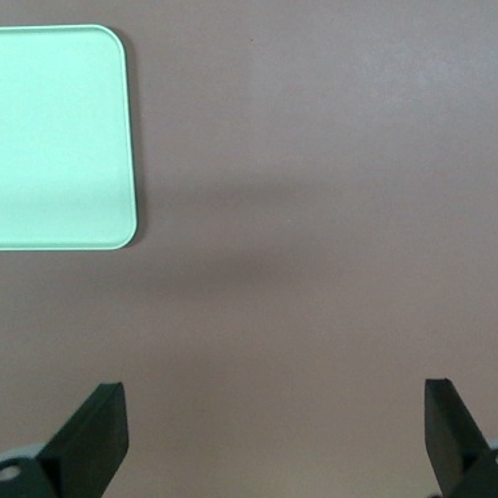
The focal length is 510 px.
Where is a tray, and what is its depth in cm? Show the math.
Location: (11, 142)
Opposite edges: (10, 28), (11, 250)
Apparent size = sqrt((11 - 10)**2 + (250 - 28)**2) = 222 px
Actual size ~ 26.8 cm
Distance from the camera = focal length * actual size / apparent size = 510 * 26.8 / 222 = 61.6 cm
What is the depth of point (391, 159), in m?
0.599
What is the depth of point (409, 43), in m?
0.574
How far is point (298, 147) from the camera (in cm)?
60.1
